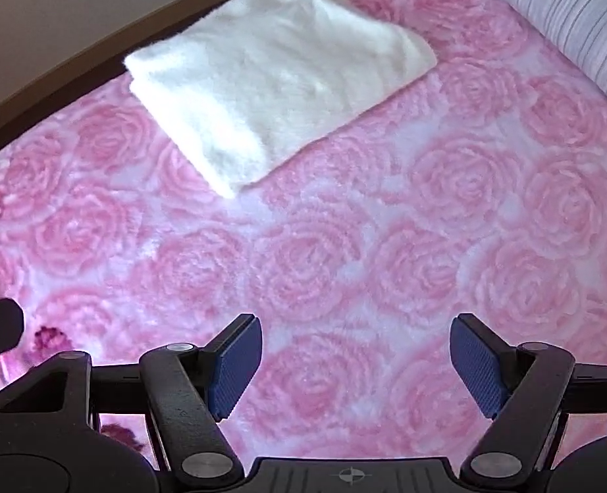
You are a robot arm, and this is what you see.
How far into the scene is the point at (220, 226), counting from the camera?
53cm
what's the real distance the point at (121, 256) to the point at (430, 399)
35cm
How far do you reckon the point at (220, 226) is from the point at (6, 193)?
31cm
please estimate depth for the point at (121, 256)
52cm
